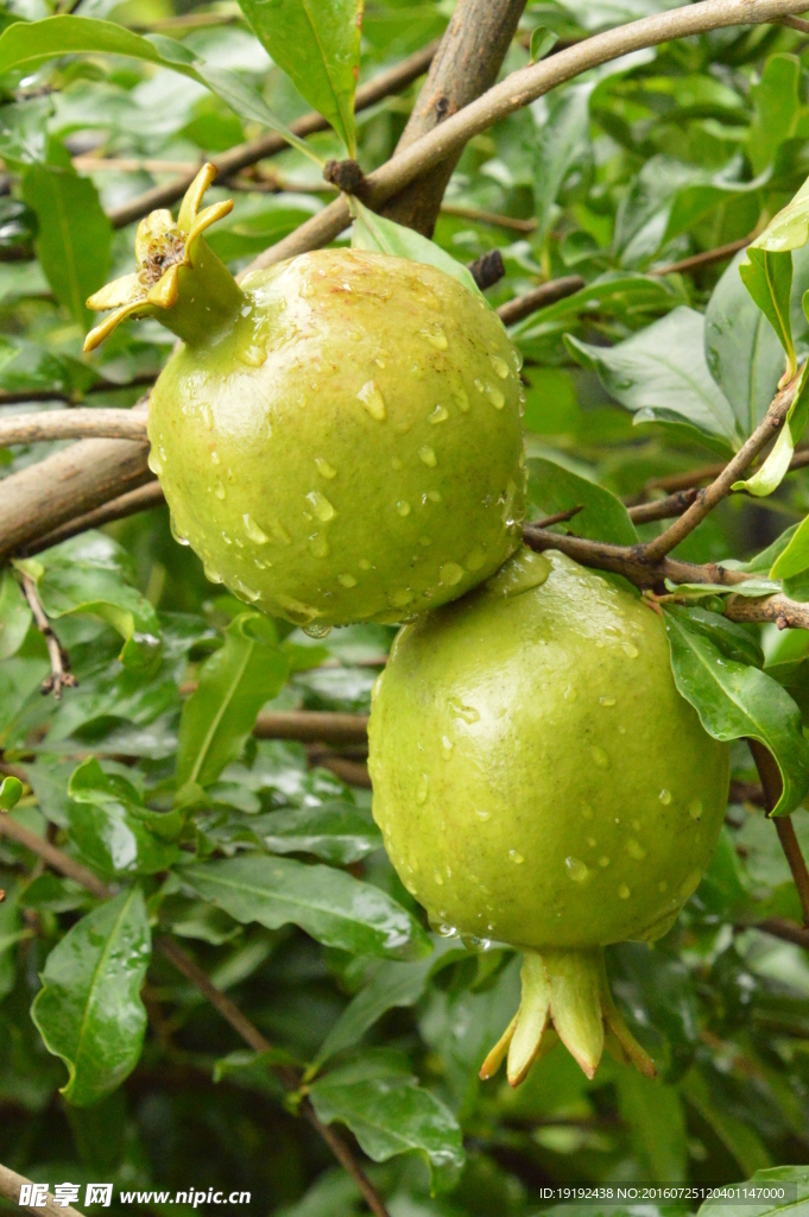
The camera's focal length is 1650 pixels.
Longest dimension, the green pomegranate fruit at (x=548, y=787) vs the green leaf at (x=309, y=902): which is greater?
green pomegranate fruit
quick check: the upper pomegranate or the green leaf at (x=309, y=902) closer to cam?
upper pomegranate
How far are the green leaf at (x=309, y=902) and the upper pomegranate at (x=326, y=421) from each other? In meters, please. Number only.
0.139
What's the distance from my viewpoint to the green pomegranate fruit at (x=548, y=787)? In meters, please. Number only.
0.313
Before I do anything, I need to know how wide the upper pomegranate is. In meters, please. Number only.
0.069
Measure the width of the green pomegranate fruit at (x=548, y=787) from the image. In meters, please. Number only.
0.069
